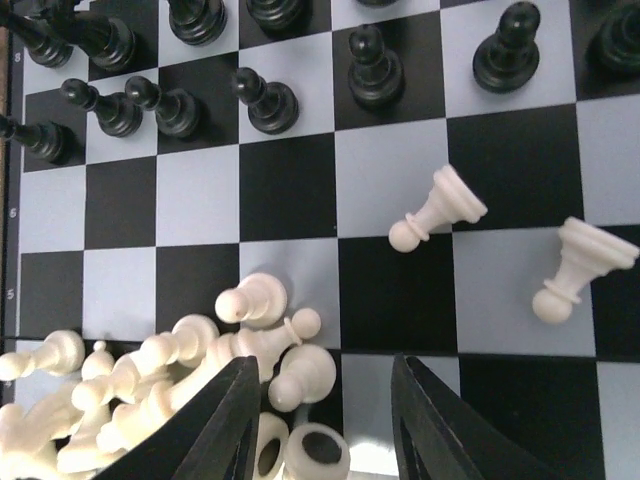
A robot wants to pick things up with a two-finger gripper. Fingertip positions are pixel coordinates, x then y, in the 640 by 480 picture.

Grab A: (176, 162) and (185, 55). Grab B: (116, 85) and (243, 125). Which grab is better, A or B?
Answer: A

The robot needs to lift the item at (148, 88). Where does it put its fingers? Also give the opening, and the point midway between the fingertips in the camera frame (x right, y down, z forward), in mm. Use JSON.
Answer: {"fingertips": [[140, 136], [209, 86]], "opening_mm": 29, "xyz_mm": [-47, -42, 126]}

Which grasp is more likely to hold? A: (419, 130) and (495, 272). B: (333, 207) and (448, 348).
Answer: A

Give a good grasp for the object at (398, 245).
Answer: [[379, 151], [513, 281]]

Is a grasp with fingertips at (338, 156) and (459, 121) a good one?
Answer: No

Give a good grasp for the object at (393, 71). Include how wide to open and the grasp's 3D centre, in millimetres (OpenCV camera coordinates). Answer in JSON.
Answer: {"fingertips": [[320, 95], [434, 48]], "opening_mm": 33, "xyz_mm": [16, -46, 108]}

